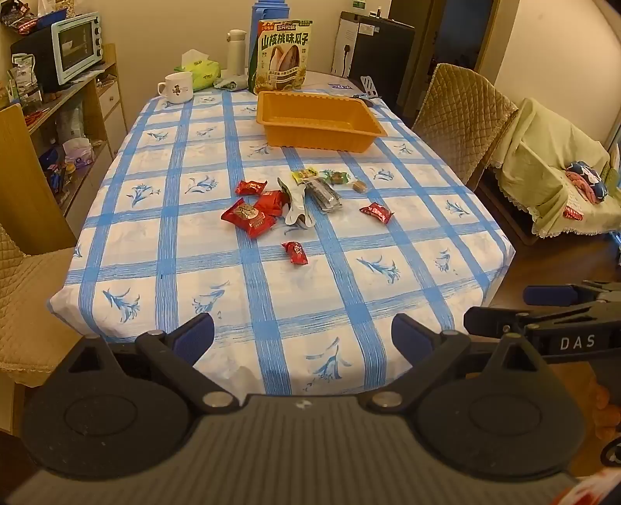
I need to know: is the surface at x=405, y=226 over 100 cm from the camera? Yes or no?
No
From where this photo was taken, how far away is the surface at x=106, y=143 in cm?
115.2 cm
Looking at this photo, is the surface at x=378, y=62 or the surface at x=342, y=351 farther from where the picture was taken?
The surface at x=378, y=62
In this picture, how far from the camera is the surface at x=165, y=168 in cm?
50.6 cm
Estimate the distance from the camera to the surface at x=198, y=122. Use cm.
64.6 cm
